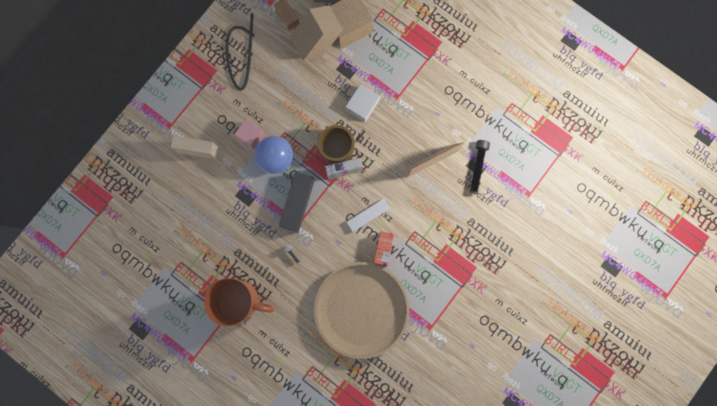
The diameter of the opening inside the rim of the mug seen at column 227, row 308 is 7.6 cm.
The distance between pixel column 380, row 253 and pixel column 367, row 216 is 7.4 cm.
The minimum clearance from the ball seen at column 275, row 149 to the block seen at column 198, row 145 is 7.2 cm.
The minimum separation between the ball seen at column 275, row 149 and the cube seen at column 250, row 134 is 1.0 cm.
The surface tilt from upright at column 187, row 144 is 90°.
